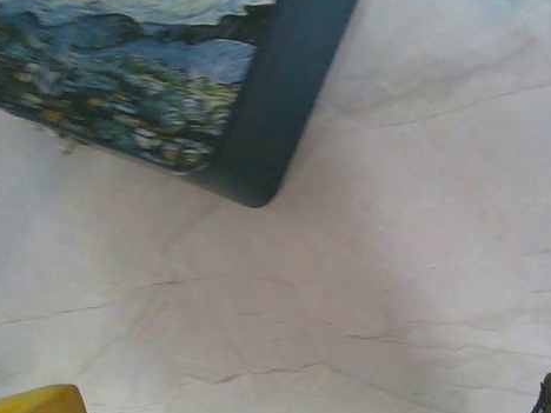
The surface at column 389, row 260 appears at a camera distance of 20.3 cm.
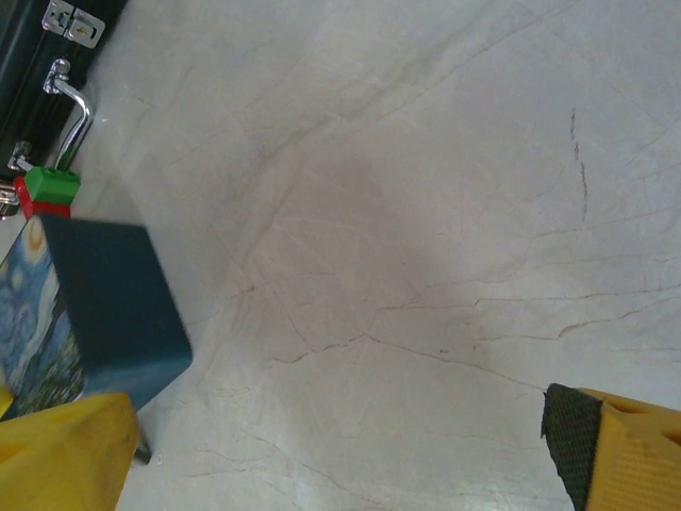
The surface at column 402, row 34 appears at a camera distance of 21.1 cm.
